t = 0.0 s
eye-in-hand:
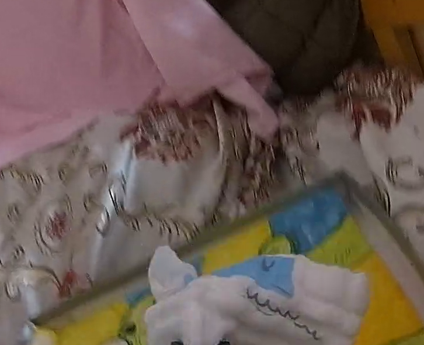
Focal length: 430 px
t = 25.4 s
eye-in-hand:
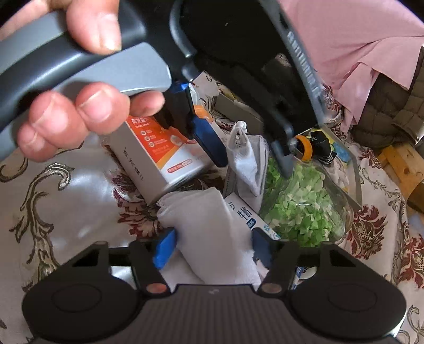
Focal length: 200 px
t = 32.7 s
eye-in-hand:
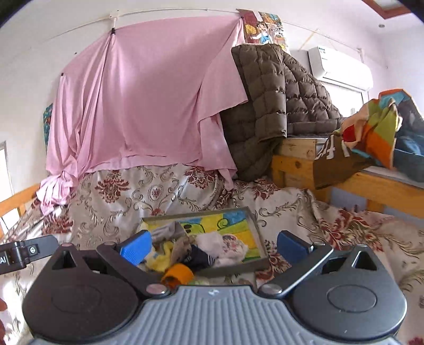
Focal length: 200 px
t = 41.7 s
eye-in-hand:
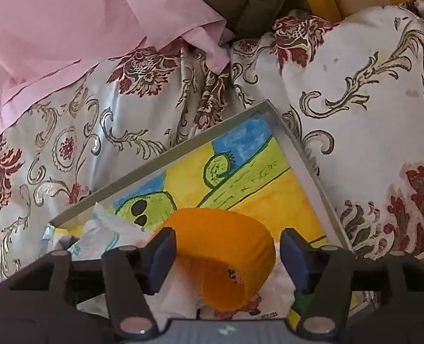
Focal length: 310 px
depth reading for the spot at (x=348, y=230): 20.4 cm
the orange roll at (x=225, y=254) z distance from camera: 12.7 cm
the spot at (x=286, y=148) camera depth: 29.6 cm
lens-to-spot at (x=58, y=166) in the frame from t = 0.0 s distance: 58.4 cm
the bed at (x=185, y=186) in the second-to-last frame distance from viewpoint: 72.9 cm
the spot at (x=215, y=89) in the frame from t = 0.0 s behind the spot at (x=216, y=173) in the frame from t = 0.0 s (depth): 10.7 cm
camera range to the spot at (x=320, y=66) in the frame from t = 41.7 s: 28.5 cm
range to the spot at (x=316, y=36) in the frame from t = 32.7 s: 123.4 cm
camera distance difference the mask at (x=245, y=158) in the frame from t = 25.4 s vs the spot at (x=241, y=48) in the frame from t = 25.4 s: 9.3 cm
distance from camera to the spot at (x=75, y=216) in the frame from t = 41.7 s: 41.1 cm
